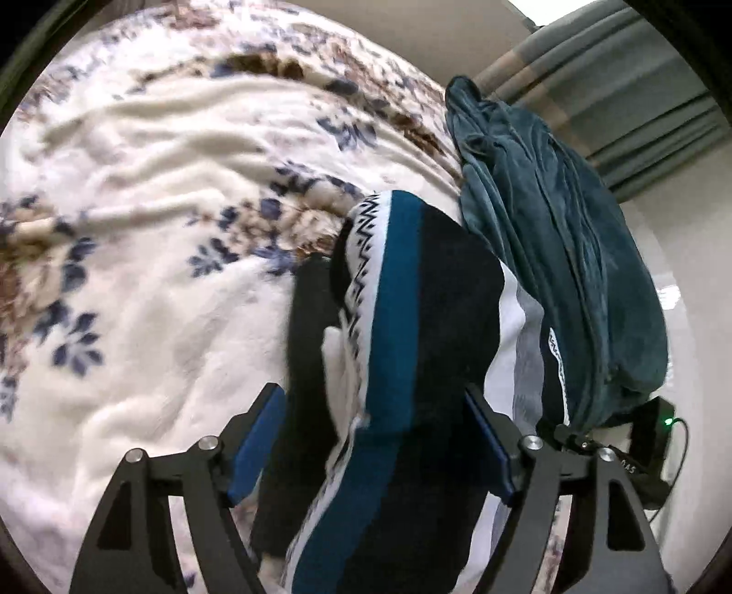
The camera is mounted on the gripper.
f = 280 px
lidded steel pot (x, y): Not visible
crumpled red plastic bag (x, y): No crumpled red plastic bag in this image
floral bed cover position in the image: column 151, row 283
